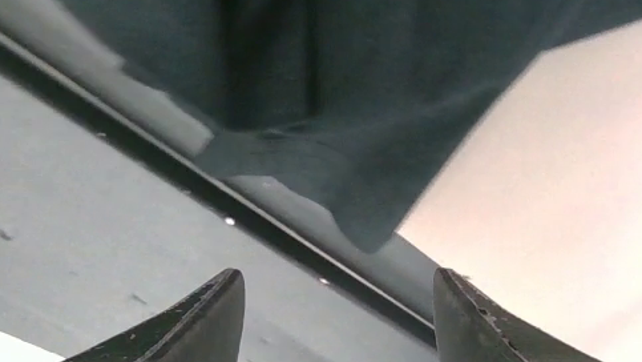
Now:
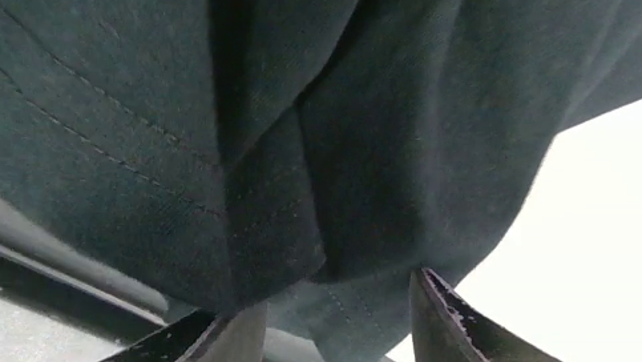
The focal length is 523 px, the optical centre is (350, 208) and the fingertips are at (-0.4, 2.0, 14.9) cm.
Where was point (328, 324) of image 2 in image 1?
[338, 196]
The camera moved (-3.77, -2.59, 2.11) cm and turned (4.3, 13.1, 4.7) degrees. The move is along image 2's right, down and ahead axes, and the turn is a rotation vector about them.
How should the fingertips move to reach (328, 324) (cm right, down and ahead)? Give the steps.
Match in image 1: (338, 196)
Lens distortion: small
With the camera's turn undone = (338, 196) rotated by (-4.3, -13.1, -4.7) degrees = (216, 242)
Parallax in x = 216 - 328 = -112 px
Pixels from centre = 216 - 350 = -134 px
Depth = (focal length * move right - pixels from centre * move ahead) / parallax = (523 * (-3.77) - (-134) * 2.11) / (-112) = (-1971.71 - (-282.74)) / (-112) = -1688.97 / (-112) = 15.1 cm
Right of the camera = (x - centre x) * depth / focal length = (328 - 350) * 15.1 / 523 = -0.6 cm
Down from the camera = (y - centre y) * depth / focal length = (324 - 208) * 15.1 / 523 = 3.3 cm
Offset = (right, down, depth) - fingertips = (-0.6, 3.3, 15.1) - (-0.4, 2.0, 14.9) = (-0.2, 1.3, 0.2) cm
Is that point where the fingertips would close? maybe
